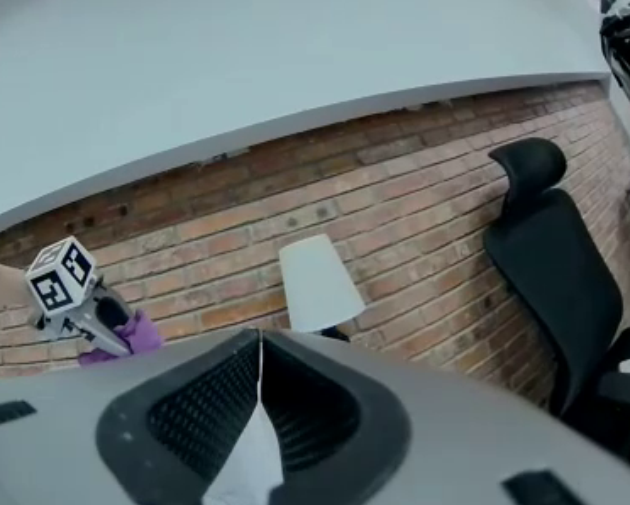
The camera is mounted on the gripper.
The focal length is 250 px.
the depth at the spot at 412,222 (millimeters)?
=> 728 millimeters from the camera.
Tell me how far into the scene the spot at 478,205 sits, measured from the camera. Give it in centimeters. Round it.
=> The depth is 78 centimeters.
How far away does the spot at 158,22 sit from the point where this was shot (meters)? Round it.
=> 0.52 meters from the camera.
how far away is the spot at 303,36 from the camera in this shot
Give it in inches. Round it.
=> About 23 inches.
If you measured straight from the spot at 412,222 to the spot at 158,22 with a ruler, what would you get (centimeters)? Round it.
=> ~103 centimeters
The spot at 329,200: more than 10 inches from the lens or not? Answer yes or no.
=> Yes
